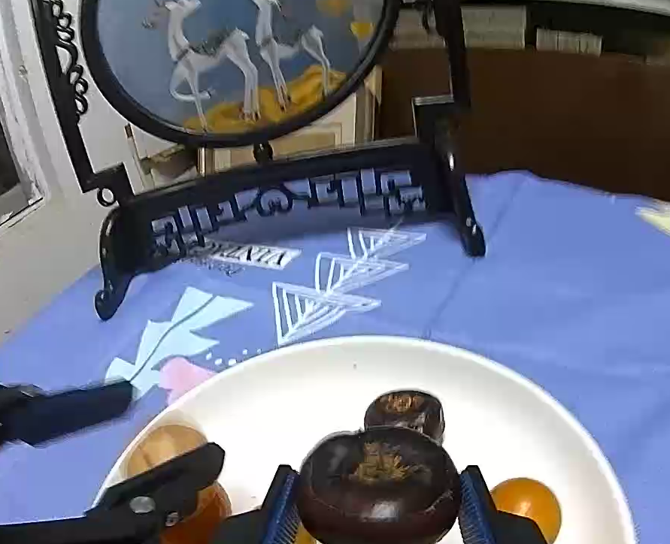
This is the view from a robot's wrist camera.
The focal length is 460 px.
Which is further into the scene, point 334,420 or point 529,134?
point 529,134
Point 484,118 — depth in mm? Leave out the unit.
1050
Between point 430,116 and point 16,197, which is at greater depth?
point 16,197
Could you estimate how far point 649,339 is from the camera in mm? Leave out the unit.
267
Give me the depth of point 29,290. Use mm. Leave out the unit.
1143
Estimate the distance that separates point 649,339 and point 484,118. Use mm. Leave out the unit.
901
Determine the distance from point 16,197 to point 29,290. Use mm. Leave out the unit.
283
